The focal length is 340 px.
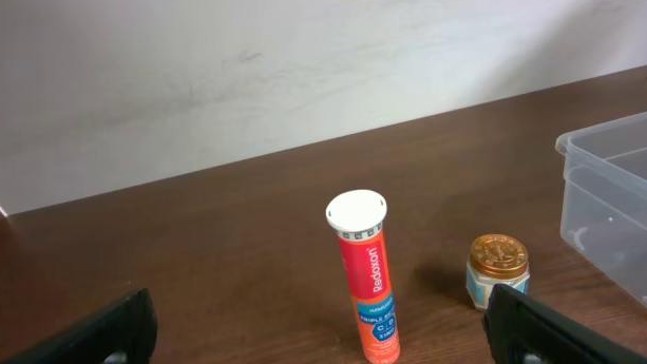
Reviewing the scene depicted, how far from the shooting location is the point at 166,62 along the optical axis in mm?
534

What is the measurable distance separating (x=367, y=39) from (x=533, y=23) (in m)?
0.283

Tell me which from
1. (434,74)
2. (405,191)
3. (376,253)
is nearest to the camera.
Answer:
(376,253)

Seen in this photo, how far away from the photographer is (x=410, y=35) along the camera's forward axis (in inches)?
21.80

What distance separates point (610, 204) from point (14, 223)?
836mm

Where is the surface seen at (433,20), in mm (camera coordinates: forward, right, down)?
(547, 177, -259)

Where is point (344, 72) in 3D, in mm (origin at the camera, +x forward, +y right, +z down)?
(571, 35, -183)

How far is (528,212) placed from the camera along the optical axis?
35.3 centimetres

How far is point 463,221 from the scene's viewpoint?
364 millimetres

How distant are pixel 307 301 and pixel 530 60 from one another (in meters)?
0.572

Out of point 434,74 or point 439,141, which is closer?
point 439,141

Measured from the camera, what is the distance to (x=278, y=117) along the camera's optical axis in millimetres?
595

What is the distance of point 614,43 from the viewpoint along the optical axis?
598mm

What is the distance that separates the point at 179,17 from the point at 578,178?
53.8 cm

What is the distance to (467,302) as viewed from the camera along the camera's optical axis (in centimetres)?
27.9

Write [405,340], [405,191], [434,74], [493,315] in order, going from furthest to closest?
[434,74]
[405,191]
[405,340]
[493,315]

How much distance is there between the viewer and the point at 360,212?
179 millimetres

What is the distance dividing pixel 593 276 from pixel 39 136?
0.769 m

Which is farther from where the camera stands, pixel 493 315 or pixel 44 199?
pixel 44 199

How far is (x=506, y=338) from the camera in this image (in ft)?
0.279

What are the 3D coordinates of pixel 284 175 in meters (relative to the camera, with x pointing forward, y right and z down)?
(0.541, -0.061, -0.010)

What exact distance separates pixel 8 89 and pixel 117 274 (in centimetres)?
37.3

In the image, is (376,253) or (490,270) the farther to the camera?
(490,270)
